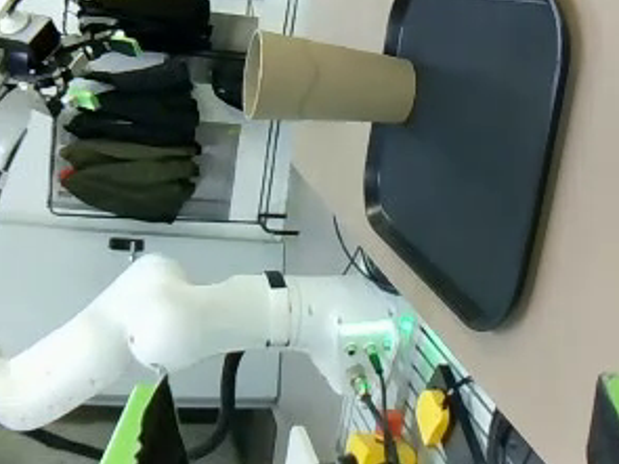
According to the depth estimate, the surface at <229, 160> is 14.9ft from the camera.
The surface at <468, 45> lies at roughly 2.0ft from the camera.
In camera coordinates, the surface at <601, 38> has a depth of 1.4ft.
